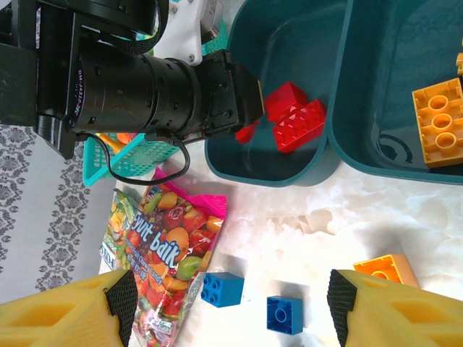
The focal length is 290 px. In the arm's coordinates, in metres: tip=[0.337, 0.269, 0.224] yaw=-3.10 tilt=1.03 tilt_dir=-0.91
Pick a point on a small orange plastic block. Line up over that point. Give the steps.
Small orange plastic block: at (438, 104)
Where the gripper would land: (395, 275)
Offset right in the image ≈ 0.051 m
Offset up in the image ≈ 0.130 m
Image right, in the arm's axes = (cos(yaw), sin(yaw)) = (cos(-3.10), sin(-3.10)) = (-0.999, -0.042)
Image up, in the arm's axes = (-sin(yaw), cos(yaw)) = (0.042, -0.999)
Move = offset right × image right + offset up × image up = 0.051 × (-0.999, -0.042) + 0.130 × (0.042, -0.999) = (-0.045, -0.132) m
New position = tip + move = (0.337, 0.269) + (-0.045, -0.132) = (0.292, 0.137) m
Distance to move = √((-0.045)² + (-0.132)²) = 0.139 m
Lined up already (within 0.02 m)? 0.139 ≥ 0.02, so no
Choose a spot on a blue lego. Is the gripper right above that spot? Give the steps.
Blue lego: at (222, 288)
Where the gripper would land: (395, 275)
Offset right in the image ≈ -0.185 m
Offset up in the image ≈ -0.015 m
Image right, in the arm's axes = (cos(yaw), sin(yaw)) = (cos(-3.10), sin(-3.10)) = (-0.999, -0.042)
Image up, in the arm's axes = (-sin(yaw), cos(yaw)) = (0.042, -0.999)
Move = offset right × image right + offset up × image up = -0.185 × (-0.999, -0.042) + (-0.015) × (0.042, -0.999) = (0.184, 0.023) m
New position = tip + move = (0.337, 0.269) + (0.184, 0.023) = (0.521, 0.292) m
Distance to move = √(0.184² + 0.023²) = 0.185 m
Lined up (within 0.02 m)? 0.185 ≥ 0.02, so no
